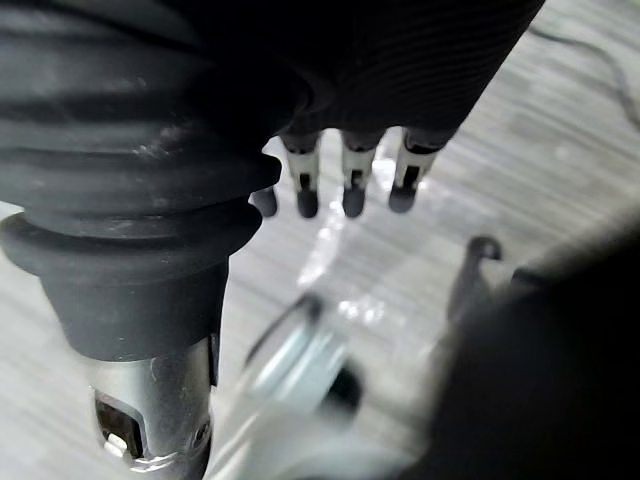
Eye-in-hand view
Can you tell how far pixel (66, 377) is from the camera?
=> around 63.4 centimetres
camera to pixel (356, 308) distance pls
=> around 62.0 centimetres
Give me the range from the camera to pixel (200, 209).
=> around 6.0 centimetres
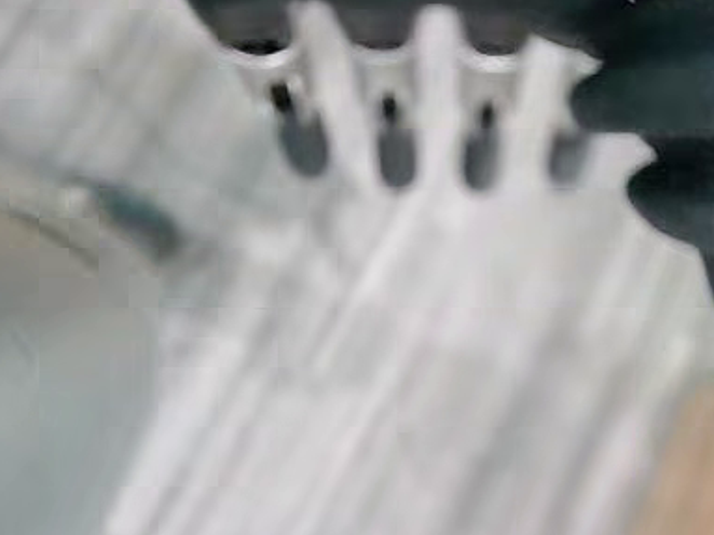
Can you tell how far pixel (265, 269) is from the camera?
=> around 56.5 centimetres
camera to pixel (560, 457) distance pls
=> around 62.8 centimetres
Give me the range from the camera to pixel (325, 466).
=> around 57.0 centimetres
